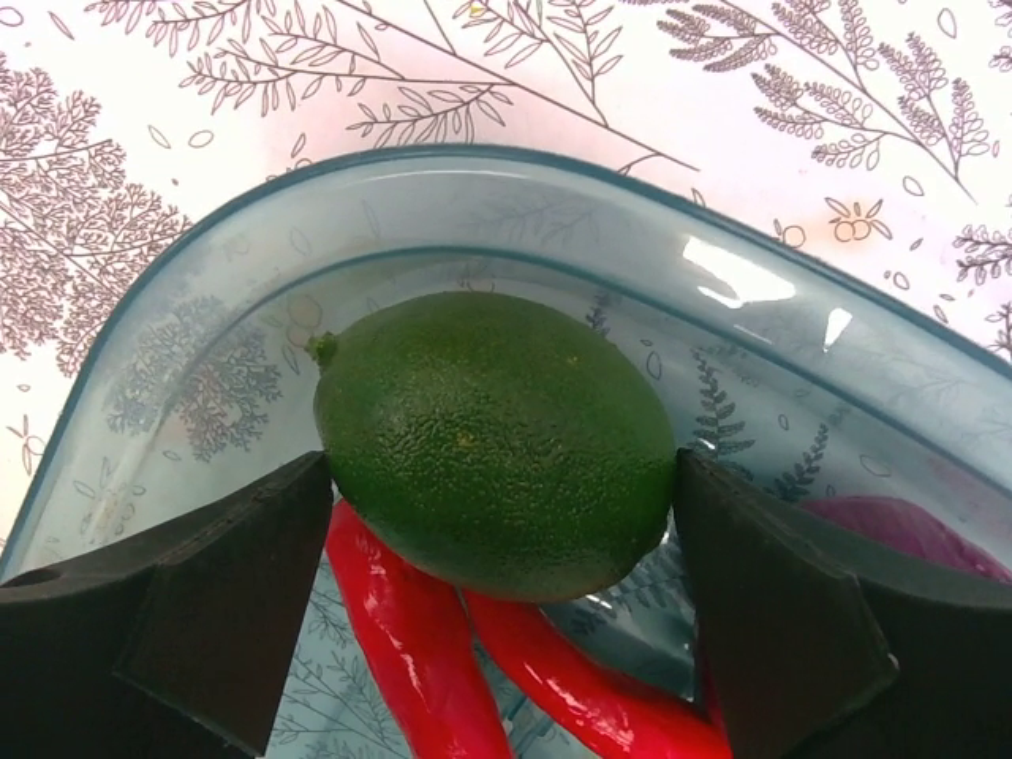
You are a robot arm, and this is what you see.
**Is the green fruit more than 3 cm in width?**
yes

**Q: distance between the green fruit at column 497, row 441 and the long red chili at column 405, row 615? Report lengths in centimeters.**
6.7 cm

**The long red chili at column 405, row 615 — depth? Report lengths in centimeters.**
15.9 cm

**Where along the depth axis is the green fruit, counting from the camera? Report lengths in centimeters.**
11.9 cm

